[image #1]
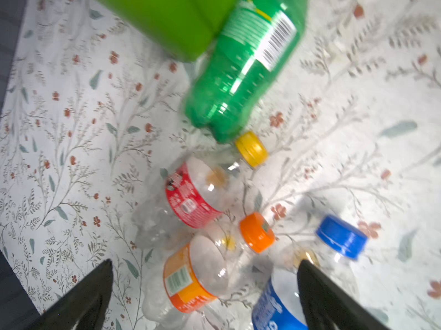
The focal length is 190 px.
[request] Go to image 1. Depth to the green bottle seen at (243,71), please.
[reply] The green bottle seen at (243,71) lies at roughly 14.5 centimetres from the camera.
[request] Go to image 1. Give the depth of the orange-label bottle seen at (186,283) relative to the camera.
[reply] The orange-label bottle seen at (186,283) appears at a camera distance of 17.1 centimetres.
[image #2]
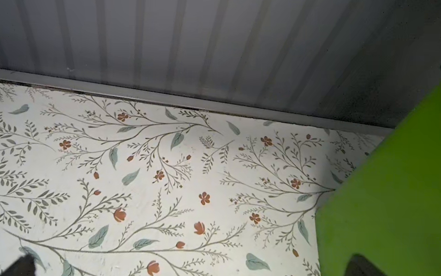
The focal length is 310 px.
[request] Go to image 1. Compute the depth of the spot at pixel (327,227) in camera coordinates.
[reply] The distance from the camera to the spot at pixel (327,227) comes out to 15.1 centimetres.
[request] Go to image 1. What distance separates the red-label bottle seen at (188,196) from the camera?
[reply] In camera coordinates, the red-label bottle seen at (188,196) has a depth of 16.1 centimetres.
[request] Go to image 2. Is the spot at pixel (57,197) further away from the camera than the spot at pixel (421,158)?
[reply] Yep.
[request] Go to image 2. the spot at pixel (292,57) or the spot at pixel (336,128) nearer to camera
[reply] Comparing the spot at pixel (292,57) with the spot at pixel (336,128), the nearer to the camera is the spot at pixel (292,57).
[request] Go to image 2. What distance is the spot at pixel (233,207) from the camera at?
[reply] The camera sees the spot at pixel (233,207) at a depth of 45.4 centimetres.
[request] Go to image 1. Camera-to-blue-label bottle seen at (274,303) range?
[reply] The camera depth at the blue-label bottle seen at (274,303) is 15.7 centimetres.
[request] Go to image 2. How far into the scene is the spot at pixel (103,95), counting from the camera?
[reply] The depth of the spot at pixel (103,95) is 49.2 centimetres.
